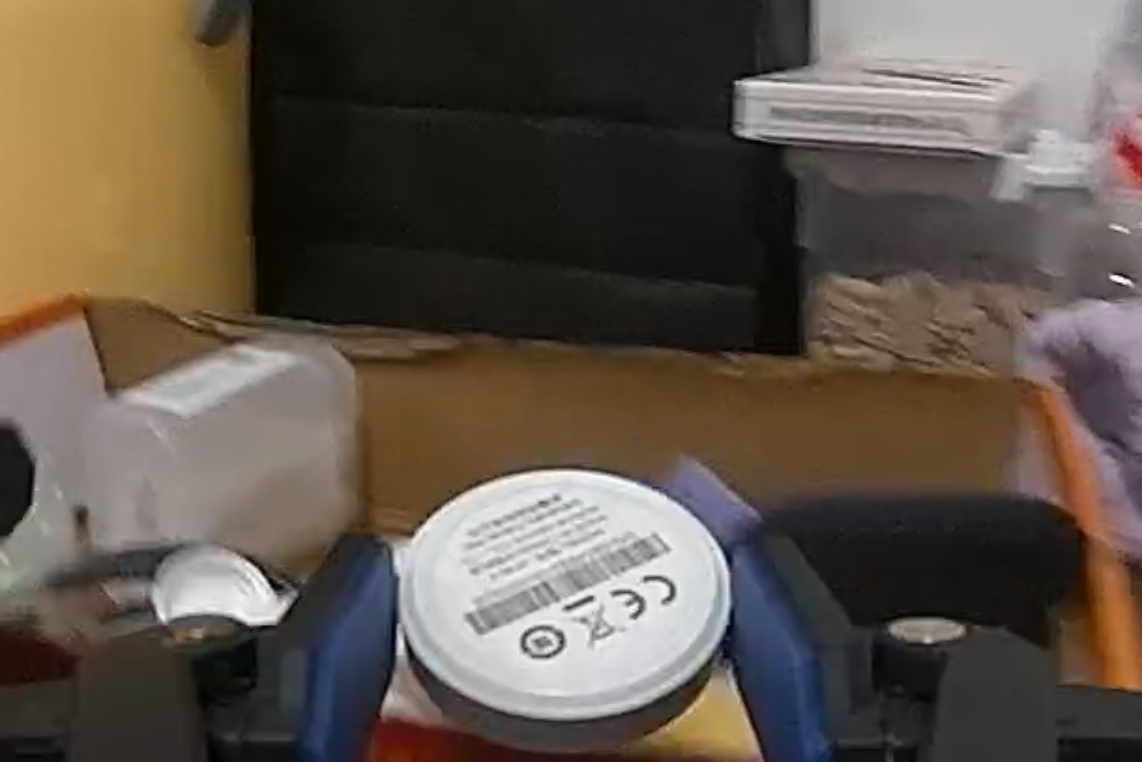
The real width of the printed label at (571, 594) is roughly 0.025 m.
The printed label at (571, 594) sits 0.139 m from the camera.
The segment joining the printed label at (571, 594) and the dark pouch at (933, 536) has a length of 0.126 m.
